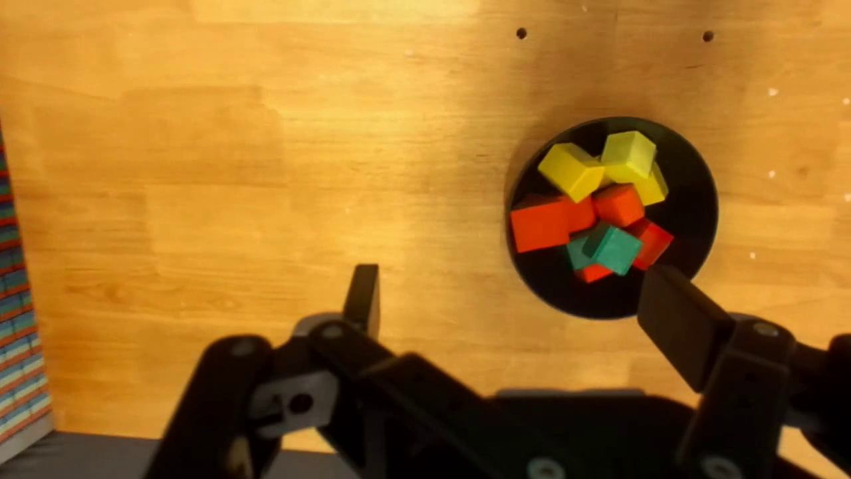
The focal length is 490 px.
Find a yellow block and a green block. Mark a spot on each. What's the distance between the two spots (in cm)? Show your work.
Yellow block: at (568, 167), depth ≈ 40.7 cm
Green block: at (613, 247), depth ≈ 40.8 cm
Offset across the image ≈ 7.7 cm
Depth offset = 40.8 − 40.7 = 0.1 cm
Distance = √(offset across the image² + depth offset²) = √(7.7² + 0.1²) = 7.7 cm
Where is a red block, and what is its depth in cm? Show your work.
Pixel: (645, 230)
Edges: (626, 228), (660, 256)
Size in pixels = √((660 − 626)² + (256 − 228)²) = 44 px
Real size ≈ 3.7 cm
Depth = focal length × real size / size in pixels = 490 × 3.7 / 44 = 41.2 cm
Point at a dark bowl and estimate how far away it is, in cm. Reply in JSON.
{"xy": [604, 300], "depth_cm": 43.1}
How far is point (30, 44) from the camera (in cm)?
47.5
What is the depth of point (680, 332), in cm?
13.8
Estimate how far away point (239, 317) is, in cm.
52.3
